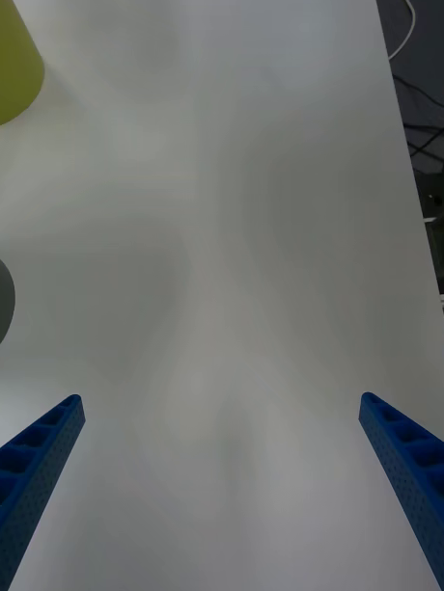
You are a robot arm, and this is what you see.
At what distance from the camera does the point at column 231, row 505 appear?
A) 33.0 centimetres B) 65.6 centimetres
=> A
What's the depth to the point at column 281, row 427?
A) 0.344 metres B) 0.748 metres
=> A
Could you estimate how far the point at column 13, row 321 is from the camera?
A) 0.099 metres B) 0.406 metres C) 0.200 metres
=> B
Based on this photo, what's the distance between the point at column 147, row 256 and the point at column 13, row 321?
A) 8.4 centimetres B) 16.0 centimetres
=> B
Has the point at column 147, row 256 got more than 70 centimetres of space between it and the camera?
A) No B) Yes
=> A
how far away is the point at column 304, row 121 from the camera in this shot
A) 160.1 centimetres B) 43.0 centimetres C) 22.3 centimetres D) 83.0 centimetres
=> B
